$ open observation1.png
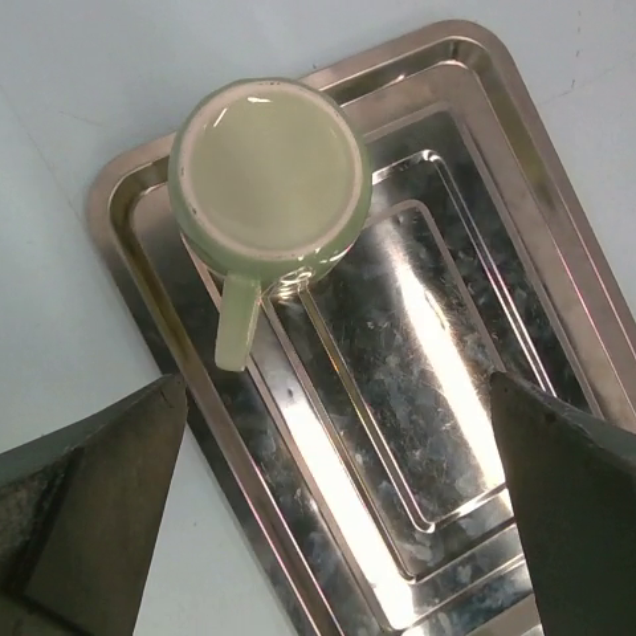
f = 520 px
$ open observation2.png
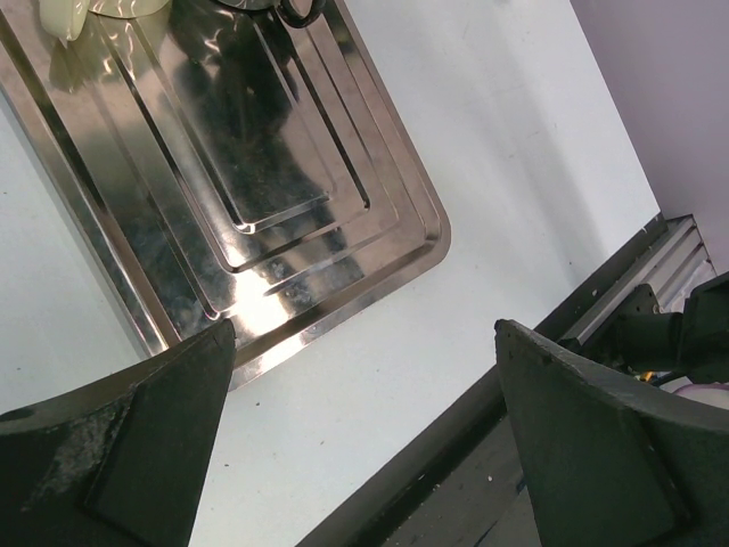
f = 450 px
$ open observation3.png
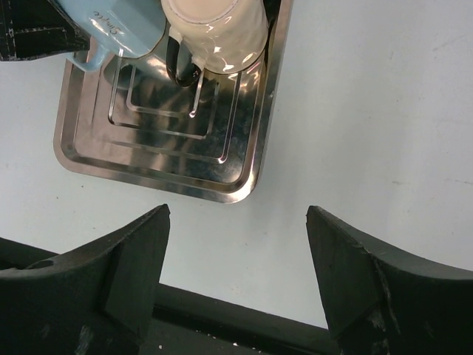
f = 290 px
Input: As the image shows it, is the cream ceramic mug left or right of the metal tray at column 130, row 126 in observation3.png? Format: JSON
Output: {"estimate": "right"}
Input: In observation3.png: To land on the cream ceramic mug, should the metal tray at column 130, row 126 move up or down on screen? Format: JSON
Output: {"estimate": "up"}
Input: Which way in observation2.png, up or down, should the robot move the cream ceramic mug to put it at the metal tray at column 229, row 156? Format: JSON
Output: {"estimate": "down"}
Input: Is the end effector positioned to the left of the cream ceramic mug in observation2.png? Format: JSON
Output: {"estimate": false}
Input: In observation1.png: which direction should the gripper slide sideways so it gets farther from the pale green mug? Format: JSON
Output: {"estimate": "right"}
